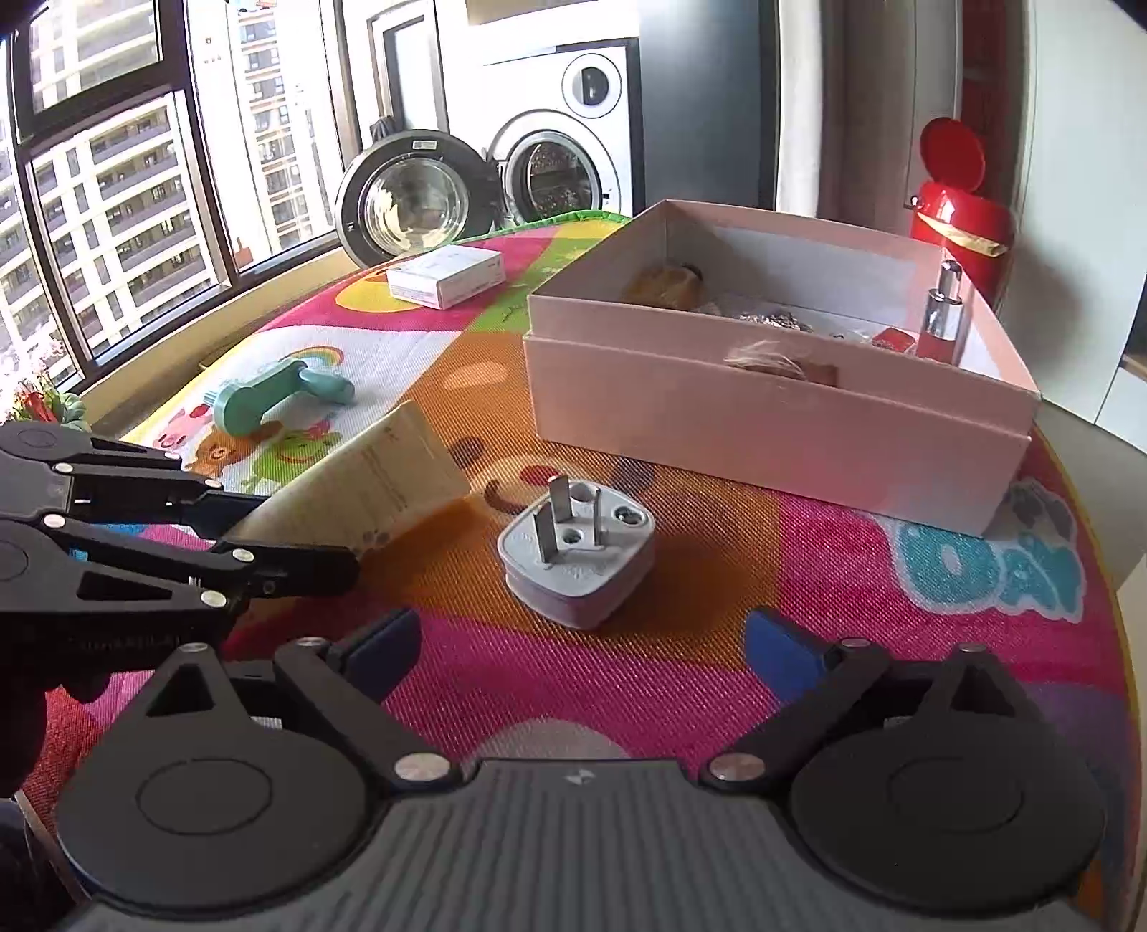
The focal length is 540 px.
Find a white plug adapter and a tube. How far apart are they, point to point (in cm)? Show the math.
White plug adapter: at (578, 553), depth ≈ 15.9 cm
Tube: at (366, 488), depth ≈ 18.4 cm
Offset in the image plane ≈ 8.0 cm
Depth offset = 18.4 − 15.9 = 2.5 cm
Straight-line distance = √(offset in the image plane² + depth offset²) = √(8.0² + 2.5²) = 8.4 cm
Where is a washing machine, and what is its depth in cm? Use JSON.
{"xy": [553, 165], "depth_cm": 139.7}
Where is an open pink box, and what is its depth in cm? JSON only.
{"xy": [775, 424], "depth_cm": 18.3}
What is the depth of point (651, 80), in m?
1.00
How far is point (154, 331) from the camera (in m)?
1.46
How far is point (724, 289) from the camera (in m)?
0.34
